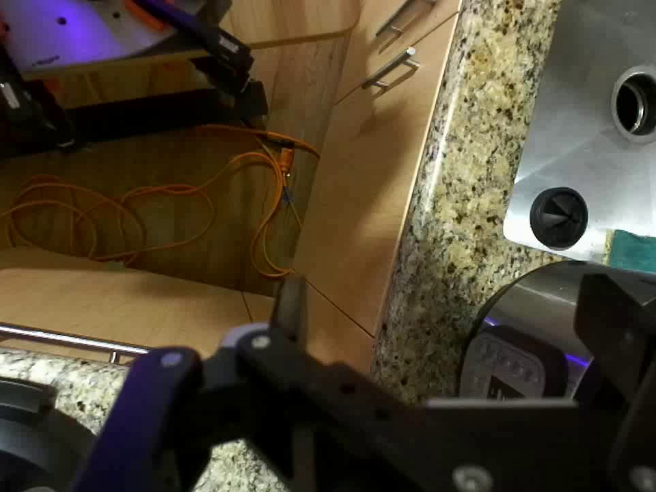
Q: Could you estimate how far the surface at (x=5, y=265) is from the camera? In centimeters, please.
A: 82.4 centimetres.
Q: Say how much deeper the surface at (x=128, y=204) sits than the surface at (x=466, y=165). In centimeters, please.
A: Roughly 65.3 centimetres.
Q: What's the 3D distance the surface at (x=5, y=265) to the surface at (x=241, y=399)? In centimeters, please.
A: Around 86.5 centimetres.
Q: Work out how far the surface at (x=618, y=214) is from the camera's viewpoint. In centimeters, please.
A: I'd say 74.6 centimetres.
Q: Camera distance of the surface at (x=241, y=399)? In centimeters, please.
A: I'd say 11.3 centimetres.
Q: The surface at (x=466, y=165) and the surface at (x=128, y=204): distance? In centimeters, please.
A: About 87.3 centimetres.
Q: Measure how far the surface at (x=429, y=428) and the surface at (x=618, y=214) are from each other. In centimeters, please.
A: I'd say 79.6 centimetres.
